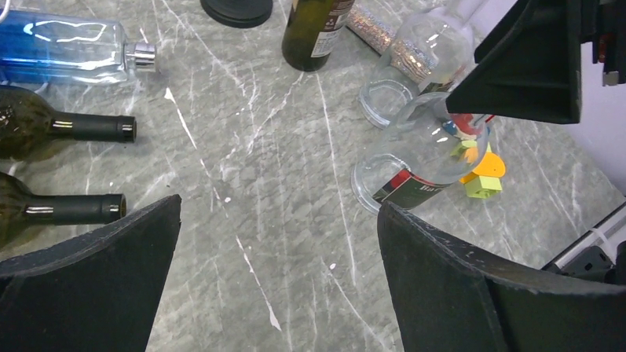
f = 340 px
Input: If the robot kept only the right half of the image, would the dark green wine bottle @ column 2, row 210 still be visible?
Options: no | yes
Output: no
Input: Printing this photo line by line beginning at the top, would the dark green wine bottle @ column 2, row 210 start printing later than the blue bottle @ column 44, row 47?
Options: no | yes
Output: yes
